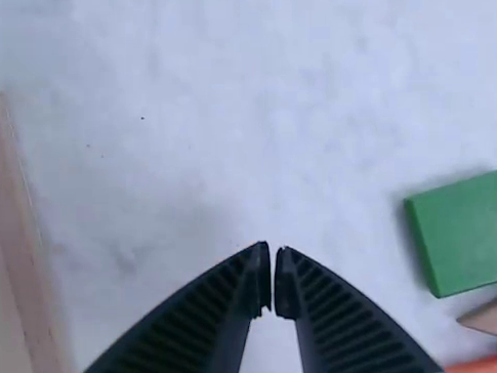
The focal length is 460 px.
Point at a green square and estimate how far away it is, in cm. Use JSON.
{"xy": [468, 223], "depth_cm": 16.3}
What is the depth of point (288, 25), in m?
0.17
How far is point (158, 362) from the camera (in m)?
0.09
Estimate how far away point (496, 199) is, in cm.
16.2
